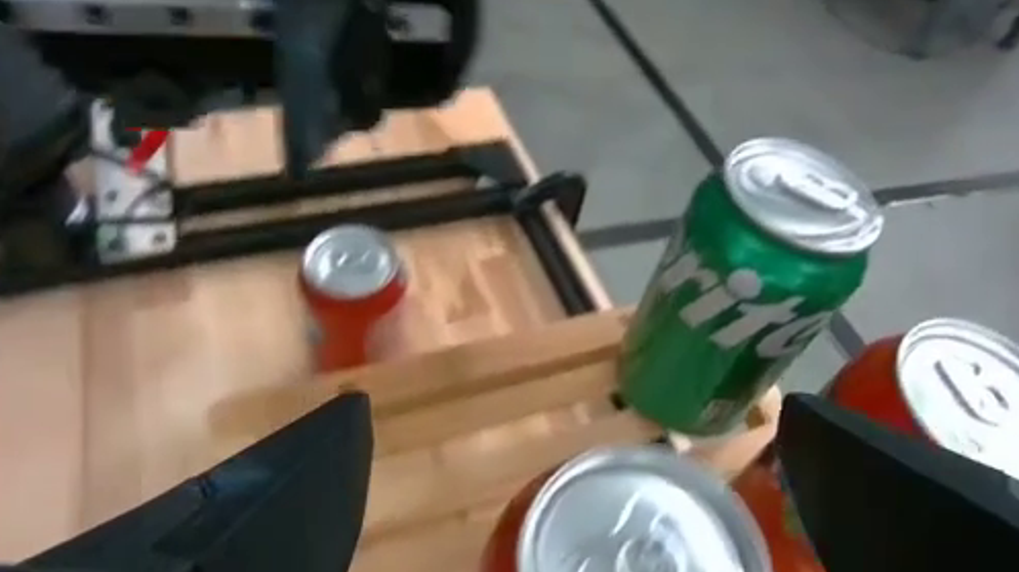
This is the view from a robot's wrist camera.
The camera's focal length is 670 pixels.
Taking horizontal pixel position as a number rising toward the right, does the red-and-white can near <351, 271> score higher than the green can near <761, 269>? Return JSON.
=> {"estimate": "no"}
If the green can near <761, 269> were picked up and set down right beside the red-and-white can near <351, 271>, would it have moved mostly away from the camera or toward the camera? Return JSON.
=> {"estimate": "away from the camera"}
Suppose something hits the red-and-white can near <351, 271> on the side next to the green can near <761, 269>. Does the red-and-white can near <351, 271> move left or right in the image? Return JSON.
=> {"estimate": "left"}
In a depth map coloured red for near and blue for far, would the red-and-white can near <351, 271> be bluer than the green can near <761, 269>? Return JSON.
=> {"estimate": "yes"}
